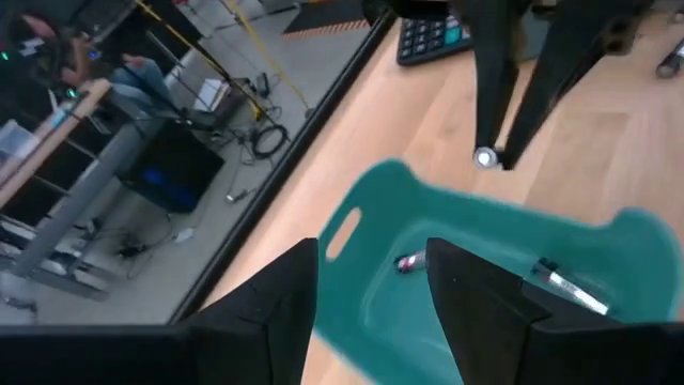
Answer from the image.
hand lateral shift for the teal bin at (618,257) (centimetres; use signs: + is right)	+14.9
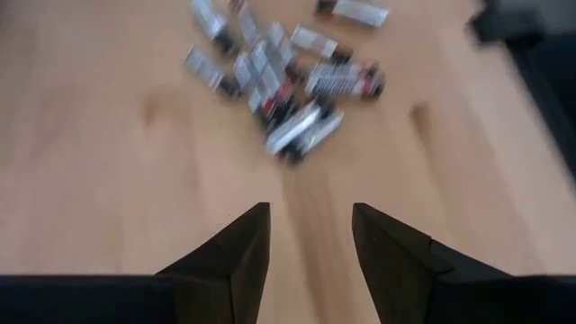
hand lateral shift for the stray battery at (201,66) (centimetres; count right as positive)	-7.1
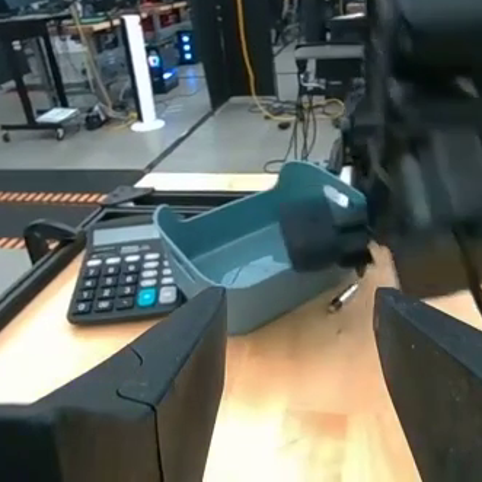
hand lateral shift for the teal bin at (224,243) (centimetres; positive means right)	-5.8
